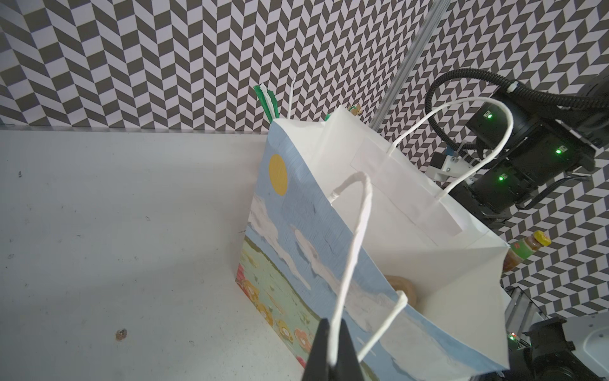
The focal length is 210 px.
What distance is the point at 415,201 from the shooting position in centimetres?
25.6

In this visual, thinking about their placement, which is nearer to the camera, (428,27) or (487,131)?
(487,131)

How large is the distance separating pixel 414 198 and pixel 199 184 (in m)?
0.40

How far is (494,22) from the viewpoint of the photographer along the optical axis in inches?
23.46

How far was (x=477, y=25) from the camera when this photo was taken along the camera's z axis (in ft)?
2.05

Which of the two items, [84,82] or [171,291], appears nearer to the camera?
[171,291]

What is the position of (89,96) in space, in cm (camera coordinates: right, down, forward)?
(-43.5, -19.1, 39.2)

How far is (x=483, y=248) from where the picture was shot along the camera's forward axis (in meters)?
0.24

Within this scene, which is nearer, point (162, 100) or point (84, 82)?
point (84, 82)

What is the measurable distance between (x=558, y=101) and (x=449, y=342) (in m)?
0.28

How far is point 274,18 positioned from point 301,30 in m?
0.07

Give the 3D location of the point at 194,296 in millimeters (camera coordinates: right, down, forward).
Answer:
(-191, 120, 306)

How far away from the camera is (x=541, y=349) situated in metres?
0.37

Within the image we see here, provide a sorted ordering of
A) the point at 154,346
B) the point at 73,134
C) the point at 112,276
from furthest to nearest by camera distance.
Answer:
1. the point at 73,134
2. the point at 112,276
3. the point at 154,346

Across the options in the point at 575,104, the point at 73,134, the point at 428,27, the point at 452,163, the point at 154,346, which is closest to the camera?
the point at 575,104

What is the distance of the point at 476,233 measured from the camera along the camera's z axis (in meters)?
0.24

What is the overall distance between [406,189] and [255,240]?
189mm

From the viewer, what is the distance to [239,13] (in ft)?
1.40

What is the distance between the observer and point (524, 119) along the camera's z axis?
261 mm

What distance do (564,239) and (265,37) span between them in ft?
2.90

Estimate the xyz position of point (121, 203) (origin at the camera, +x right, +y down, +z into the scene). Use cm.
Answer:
(-33.5, -0.6, 34.6)

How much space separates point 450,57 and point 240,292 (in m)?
0.87

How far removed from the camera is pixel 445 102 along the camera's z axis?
72.2cm
